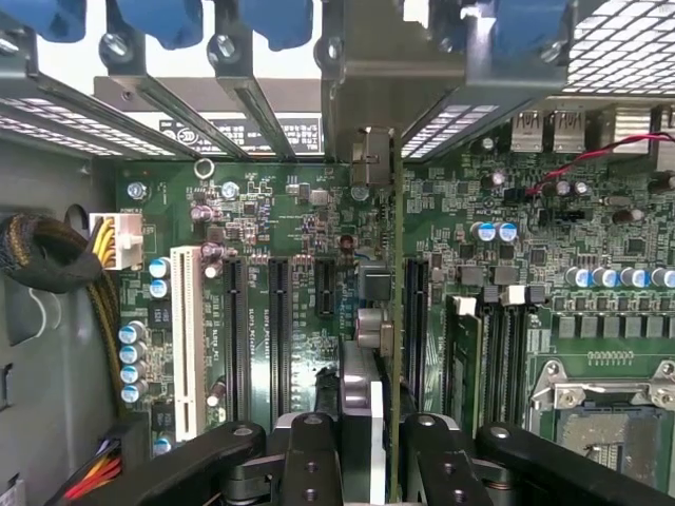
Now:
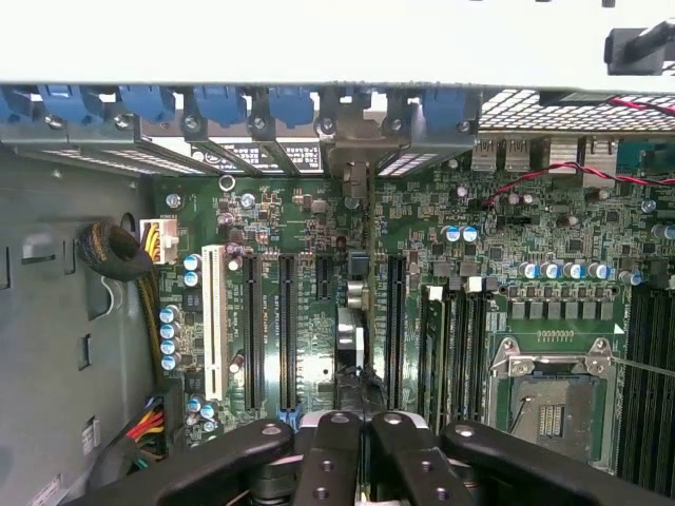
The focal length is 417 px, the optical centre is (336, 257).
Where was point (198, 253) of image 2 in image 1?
[167, 256]
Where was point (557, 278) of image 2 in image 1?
[614, 287]
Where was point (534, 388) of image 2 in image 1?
[585, 423]
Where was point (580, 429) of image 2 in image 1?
[642, 474]
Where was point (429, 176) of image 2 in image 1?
[456, 160]
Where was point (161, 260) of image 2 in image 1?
[118, 265]
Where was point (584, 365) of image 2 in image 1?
[648, 394]
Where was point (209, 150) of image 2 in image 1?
[158, 102]
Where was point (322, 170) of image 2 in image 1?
[323, 152]
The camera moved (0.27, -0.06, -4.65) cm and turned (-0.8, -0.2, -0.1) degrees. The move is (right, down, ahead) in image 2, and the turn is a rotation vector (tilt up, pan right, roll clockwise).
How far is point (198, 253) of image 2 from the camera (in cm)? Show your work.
Same point in image 1: (167, 256)
Lens distortion: small
With the camera's turn undone = (167, 256) rotated by (0.8, 0.2, 0.1) degrees = (169, 250)
Shift in x = 169 − 198 = -29 px
Pixels from centre = 169 − 336 = -167 px
Depth = (focal length × move right − pixels from centre × move ahead) / shift = (417 × 0.27 − (-167) × (-4.65)) / (-29) = (112.59 − 776.55) / (-29) = -663.96 / (-29) = 22.9 cm
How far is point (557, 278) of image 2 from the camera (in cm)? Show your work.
Same point in image 1: (614, 287)
Lens distortion: small
With the camera's turn undone = (614, 287) rotated by (0.8, 0.2, 0.1) degrees = (616, 282)
Shift in x = 616 − 557 = 59 px
Pixels from centre = 616 − 336 = 280 px
Depth = (focal length × move right − pixels from centre × move ahead) / shift = (417 × 0.27 − 280 × (-4.65)) / 59 = (112.59 − (-1302)) / 59 = 1414.59 / 59 = 24.0 cm
